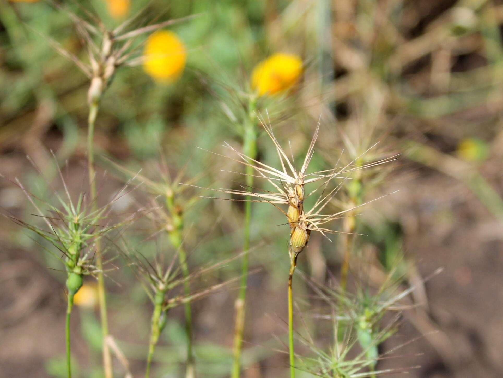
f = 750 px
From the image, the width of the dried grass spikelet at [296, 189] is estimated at 4.4cm.
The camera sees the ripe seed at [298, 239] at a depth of 17.8cm.
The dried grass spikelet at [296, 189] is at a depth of 17.6cm.
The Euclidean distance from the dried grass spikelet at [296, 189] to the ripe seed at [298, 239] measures 1.2cm.
